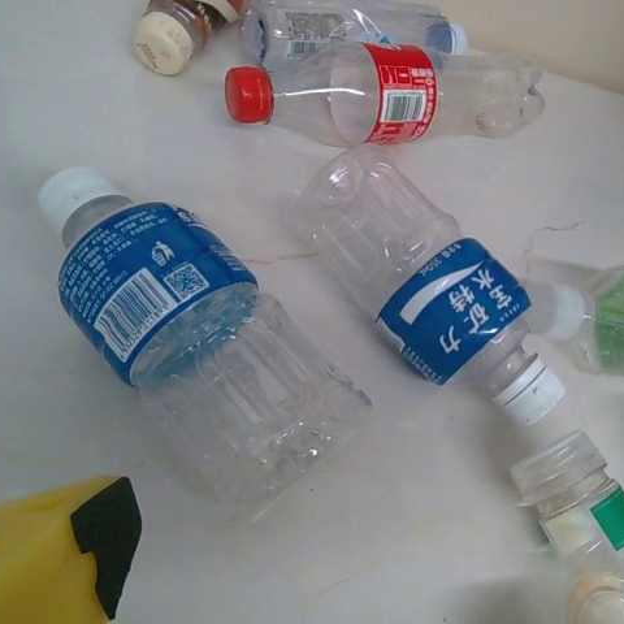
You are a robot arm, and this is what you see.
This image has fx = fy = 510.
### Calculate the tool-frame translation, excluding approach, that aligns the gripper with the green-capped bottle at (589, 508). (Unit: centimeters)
Right 8.5 cm, down 9.5 cm

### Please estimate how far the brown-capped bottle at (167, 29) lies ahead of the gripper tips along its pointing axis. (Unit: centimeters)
27.5 cm

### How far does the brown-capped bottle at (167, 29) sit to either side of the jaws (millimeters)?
Left 132 mm

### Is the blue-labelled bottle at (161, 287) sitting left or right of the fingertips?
Left

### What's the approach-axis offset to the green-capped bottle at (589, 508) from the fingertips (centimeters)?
8.8 cm

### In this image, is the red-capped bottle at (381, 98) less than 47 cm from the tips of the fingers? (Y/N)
Y

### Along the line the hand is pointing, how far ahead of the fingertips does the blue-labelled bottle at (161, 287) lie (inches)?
3.7 in

